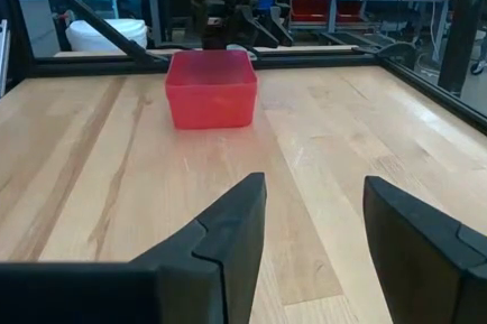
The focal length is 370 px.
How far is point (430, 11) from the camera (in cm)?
376.6
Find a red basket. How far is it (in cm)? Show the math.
Position in the image: (213, 111)
Edges: (166, 89), (256, 89)
Size in the image = 256 - 166 = 90 px
Real size ≈ 11.8 cm
Depth = focal length × real size / size in the image = 370 × 11.8 / 90 = 48.5 cm
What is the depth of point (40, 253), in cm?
29.9
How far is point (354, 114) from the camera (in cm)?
57.6
